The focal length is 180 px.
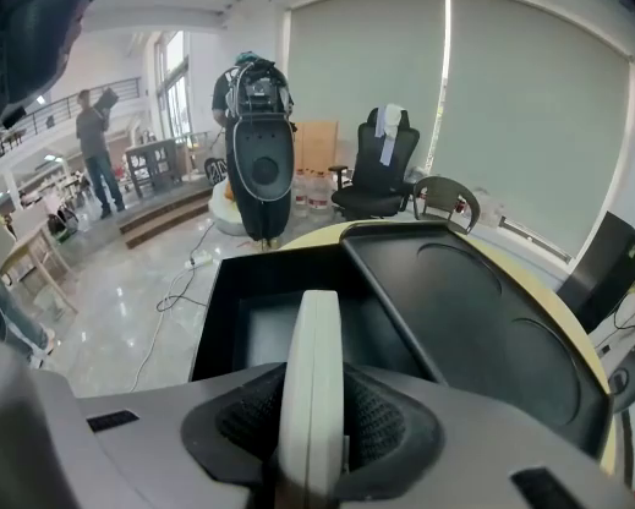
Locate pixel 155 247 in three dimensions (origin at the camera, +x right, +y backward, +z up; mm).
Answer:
(-1713, -1605, 105)

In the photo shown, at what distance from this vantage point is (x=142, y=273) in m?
1.27

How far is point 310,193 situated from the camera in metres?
2.08

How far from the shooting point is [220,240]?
1750 mm

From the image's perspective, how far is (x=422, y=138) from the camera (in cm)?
163.2

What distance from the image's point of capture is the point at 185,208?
2.26 metres

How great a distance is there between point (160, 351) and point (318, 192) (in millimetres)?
1979

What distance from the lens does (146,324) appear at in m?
0.88

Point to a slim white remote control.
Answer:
[311, 371]

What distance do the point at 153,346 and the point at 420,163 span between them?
272.2 centimetres

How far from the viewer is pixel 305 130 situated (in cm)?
196.3

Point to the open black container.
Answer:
(244,277)

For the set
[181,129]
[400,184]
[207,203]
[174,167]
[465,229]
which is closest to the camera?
[465,229]

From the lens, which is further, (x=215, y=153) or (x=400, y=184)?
(x=215, y=153)

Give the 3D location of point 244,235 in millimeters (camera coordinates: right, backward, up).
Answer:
(-748, -1821, 201)

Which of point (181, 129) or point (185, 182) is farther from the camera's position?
point (181, 129)

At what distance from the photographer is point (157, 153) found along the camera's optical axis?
2523 mm

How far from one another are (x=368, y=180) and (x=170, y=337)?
2028 millimetres

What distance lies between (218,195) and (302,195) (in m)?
0.98
